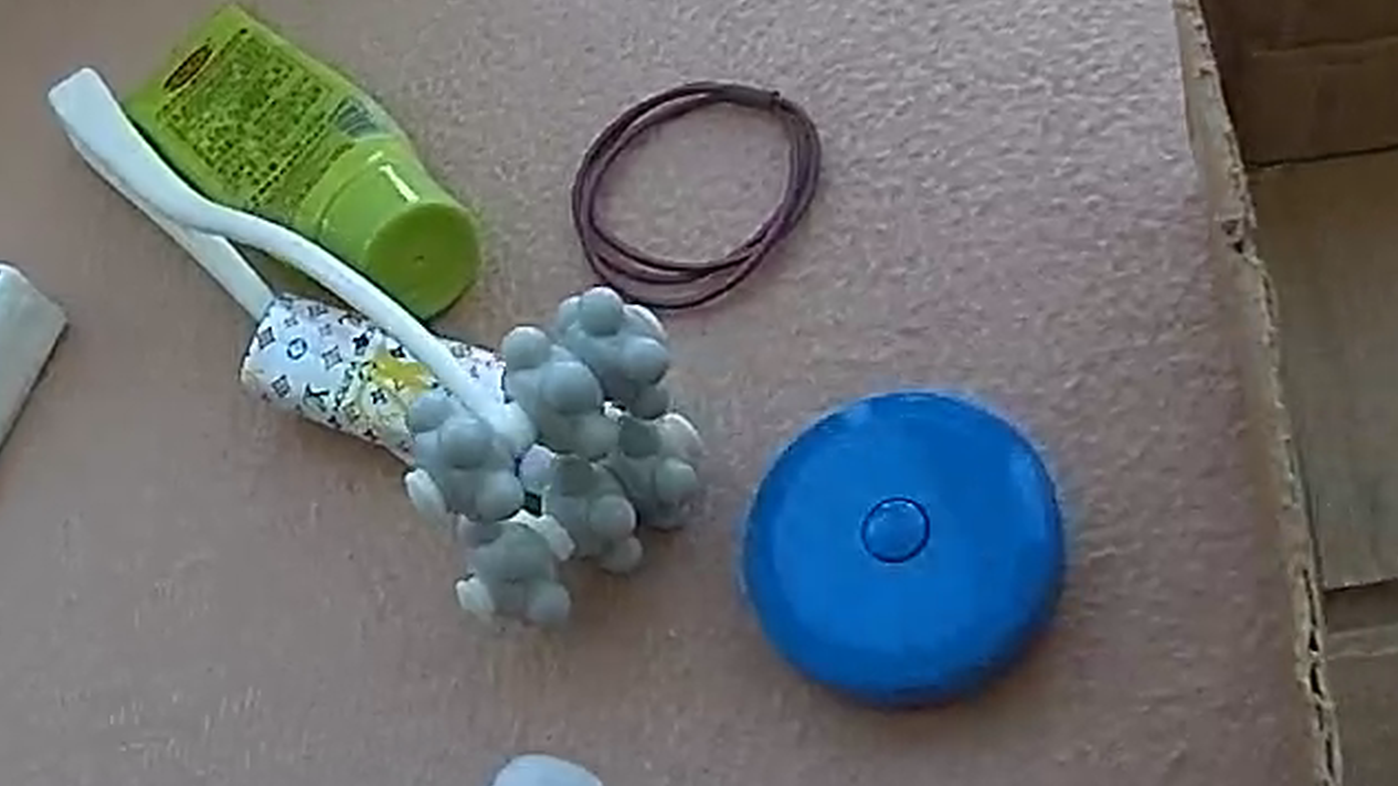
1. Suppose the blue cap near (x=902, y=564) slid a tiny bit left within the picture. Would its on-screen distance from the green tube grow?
no
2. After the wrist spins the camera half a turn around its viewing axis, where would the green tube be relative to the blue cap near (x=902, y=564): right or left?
right
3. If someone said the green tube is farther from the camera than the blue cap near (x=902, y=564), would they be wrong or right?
right
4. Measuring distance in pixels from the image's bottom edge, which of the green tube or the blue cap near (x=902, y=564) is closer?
the blue cap
